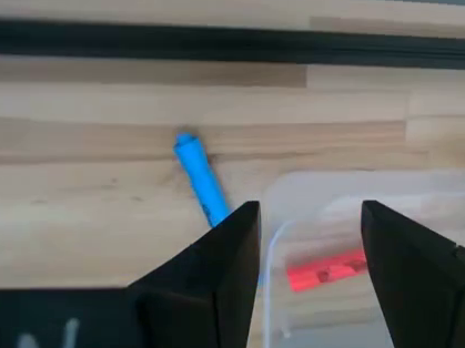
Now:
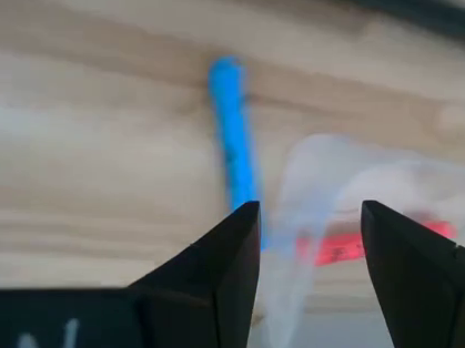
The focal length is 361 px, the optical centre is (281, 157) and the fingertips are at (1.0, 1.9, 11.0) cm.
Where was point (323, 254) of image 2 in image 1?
[310, 277]
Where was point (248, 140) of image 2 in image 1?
[220, 192]
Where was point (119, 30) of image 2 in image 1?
[98, 130]
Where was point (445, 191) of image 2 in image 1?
[427, 198]
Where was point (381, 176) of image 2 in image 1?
[357, 195]
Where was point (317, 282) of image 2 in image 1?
[307, 302]
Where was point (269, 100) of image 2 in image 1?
[234, 156]
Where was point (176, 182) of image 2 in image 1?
[170, 237]
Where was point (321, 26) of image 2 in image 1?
[264, 87]
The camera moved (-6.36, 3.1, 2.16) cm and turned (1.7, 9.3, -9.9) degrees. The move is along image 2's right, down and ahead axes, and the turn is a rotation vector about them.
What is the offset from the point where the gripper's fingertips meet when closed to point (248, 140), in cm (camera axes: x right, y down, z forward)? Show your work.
In image 1: (220, 192)
Lens distortion: small
With the camera's turn undone = (220, 192) rotated by (-1.7, -9.3, 9.9) degrees = (151, 188)
Disparity in x = 151 − 248 = -97 px
Pixels from centre = 151 − 281 = -130 px
Depth = (focal length × move right − pixels from centre × move ahead) ÷ disparity = (361 × (-6.36) − (-130) × 2.16) ÷ (-97) = (-2295.96 − (-280.8)) ÷ (-97) = -2015.16 ÷ (-97) = 20.8 cm
Right of the camera = (x − centre x) × depth ÷ focal length = (248 − 281) × 20.8 ÷ 361 = -1.9 cm
Down from the camera = (y − centre y) × depth ÷ focal length = (140 − 157) × 20.8 ÷ 361 = -1.0 cm
From the fingertips = (right, down, depth) − fingertips = (-1.9, -1.0, 20.8) − (1.0, 1.9, 11.0) = (-2.9, -2.9, 9.8) cm
Between the fingers? no
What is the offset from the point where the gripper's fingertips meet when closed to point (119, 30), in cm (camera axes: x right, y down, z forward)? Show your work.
In image 1: (98, 130)
Lens distortion: small
With the camera's turn undone = (98, 130) rotated by (-1.7, -9.3, 9.9) degrees = (26, 99)
Disparity in x = 26 − 119 = -93 px
Pixels from centre = 26 − 281 = -255 px
Depth = (focal length × move right − pixels from centre × move ahead) ÷ disparity = (361 × (-6.36) − (-255) × 2.16) ÷ (-93) = (-2295.96 − (-550.8)) ÷ (-93) = -1745.16 ÷ (-93) = 18.8 cm
Right of the camera ≈ -8.6 cm
Down from the camera ≈ -6.7 cm
From the fingertips = (right, down, depth) − fingertips = (-8.6, -6.7, 18.8) − (1.0, 1.9, 11.0) = (-9.6, -8.6, 7.8) cm
Between the fingers? no
